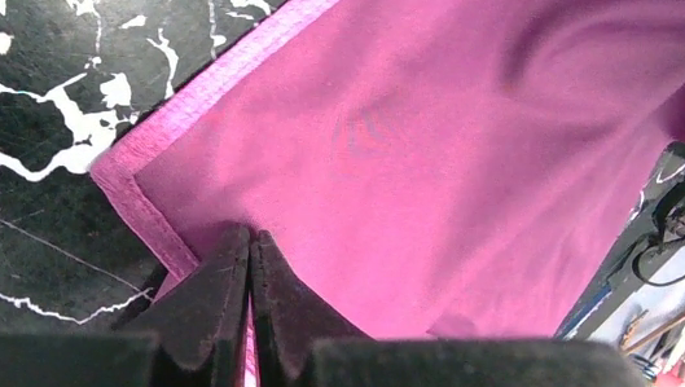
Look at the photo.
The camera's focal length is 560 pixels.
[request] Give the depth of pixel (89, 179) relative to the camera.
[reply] 121 millimeters
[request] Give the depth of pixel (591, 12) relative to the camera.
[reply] 182 millimeters
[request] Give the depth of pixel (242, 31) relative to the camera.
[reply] 126 millimeters
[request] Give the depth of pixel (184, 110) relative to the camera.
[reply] 124 millimeters
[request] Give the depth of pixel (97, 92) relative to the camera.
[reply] 111 millimeters
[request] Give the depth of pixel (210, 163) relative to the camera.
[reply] 135 millimeters
